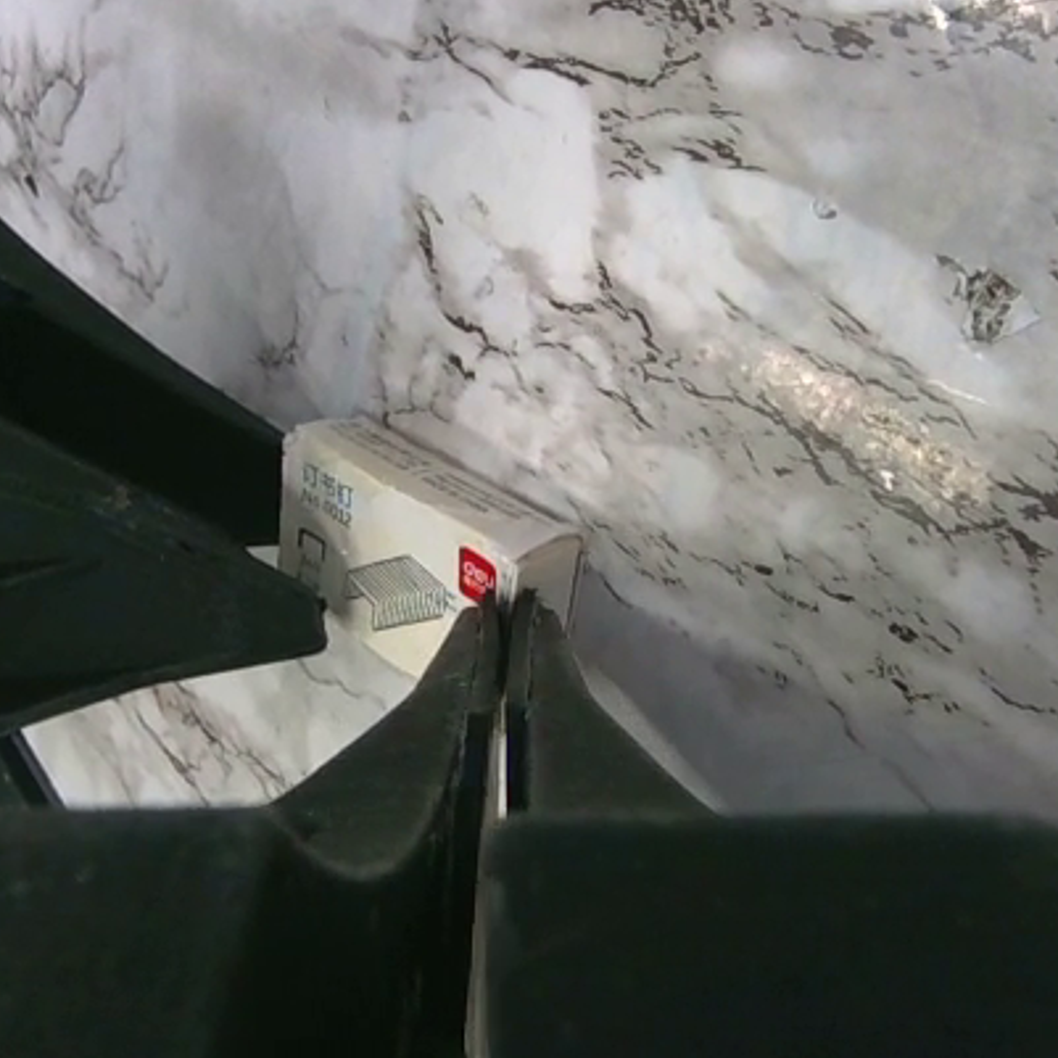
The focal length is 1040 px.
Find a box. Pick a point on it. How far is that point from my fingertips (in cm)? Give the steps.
Where the fingertips would meet: at (513, 633), depth ≈ 14.9 cm
Box: at (394, 531), depth ≈ 16.0 cm
Ahead = object depth − fingertip depth = 16.0 − 14.9 = 1.1 cm
Right of the fingertips ≈ -1.9 cm
Down from the fingertips ≈ -1.4 cm
Total distance = √(ahead² + right² + down²) = √(1.1² + (-1.9)² + (-1.4)²) = 2.6 cm
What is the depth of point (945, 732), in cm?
11.8
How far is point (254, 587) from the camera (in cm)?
15.7
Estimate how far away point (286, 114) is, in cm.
18.8
